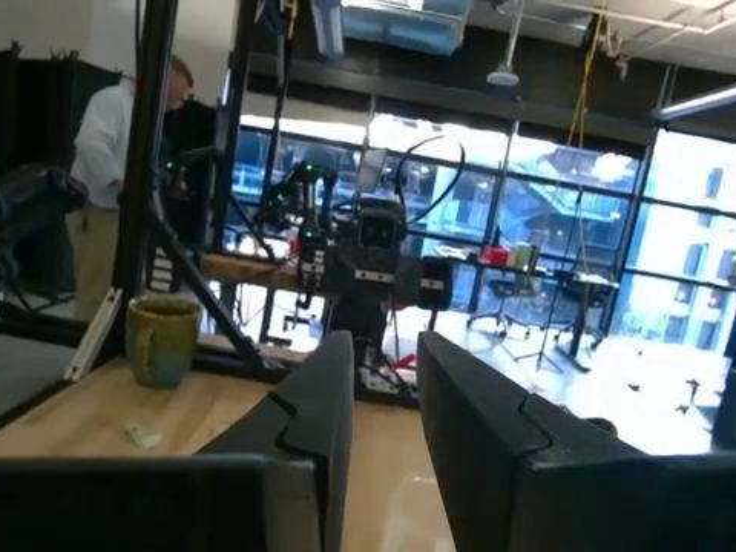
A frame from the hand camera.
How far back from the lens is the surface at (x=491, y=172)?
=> Depth: 4680 mm.
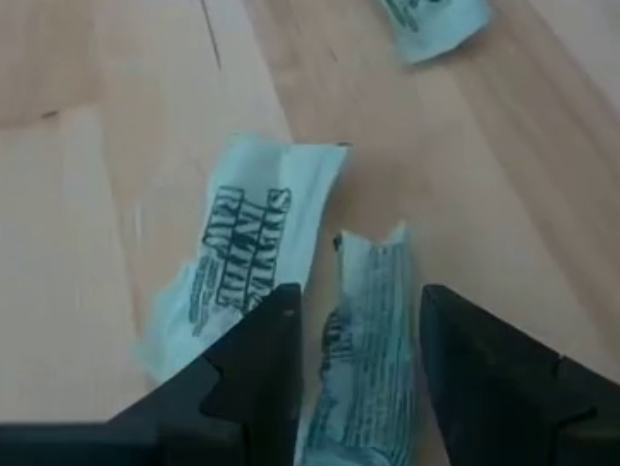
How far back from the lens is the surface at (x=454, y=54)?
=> Depth: 143 mm.
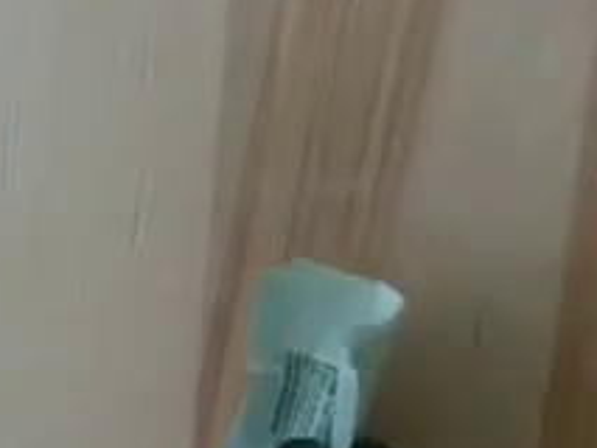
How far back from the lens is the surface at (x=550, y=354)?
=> Depth: 107 mm.
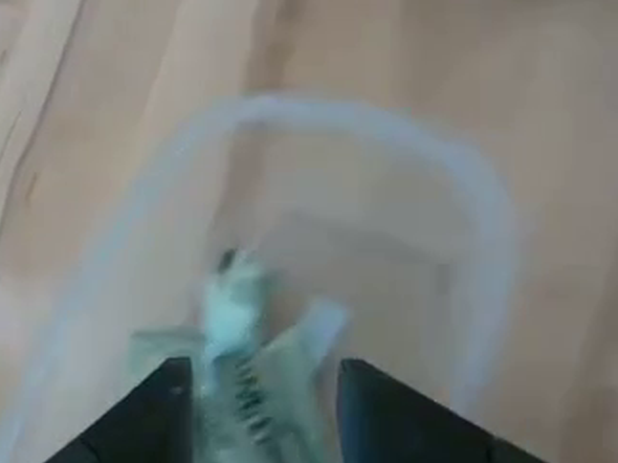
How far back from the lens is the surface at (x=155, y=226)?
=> Depth: 209 mm.
